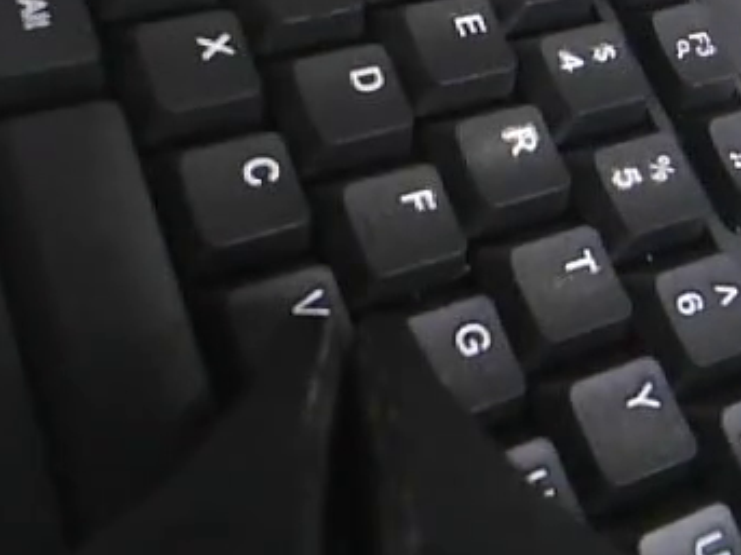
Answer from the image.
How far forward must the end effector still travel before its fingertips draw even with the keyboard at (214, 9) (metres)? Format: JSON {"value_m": 0.044}
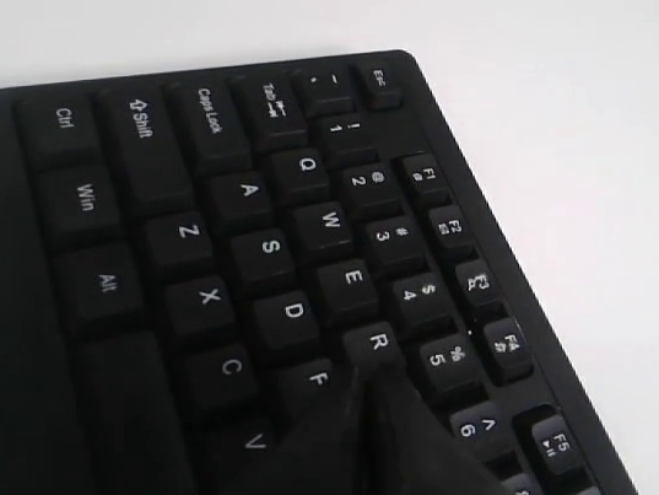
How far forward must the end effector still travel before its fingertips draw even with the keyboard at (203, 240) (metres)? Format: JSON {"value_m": 0.048}
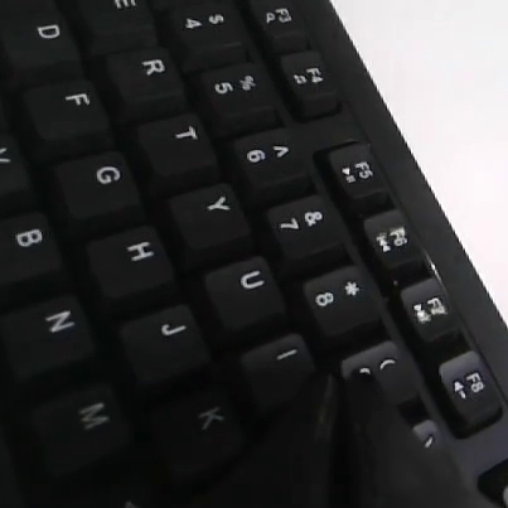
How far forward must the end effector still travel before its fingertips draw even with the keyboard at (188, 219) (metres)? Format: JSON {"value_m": 0.030}
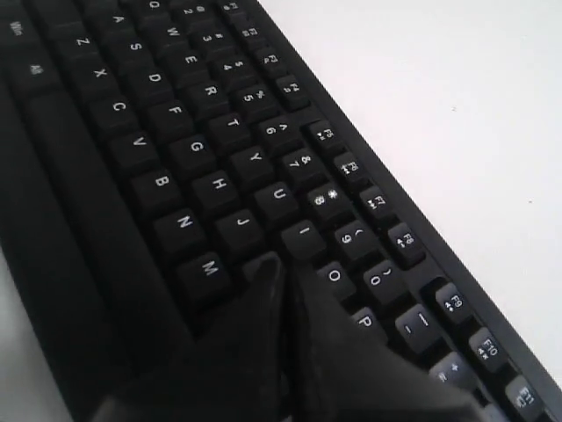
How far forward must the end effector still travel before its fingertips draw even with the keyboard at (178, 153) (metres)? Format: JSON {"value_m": 0.061}
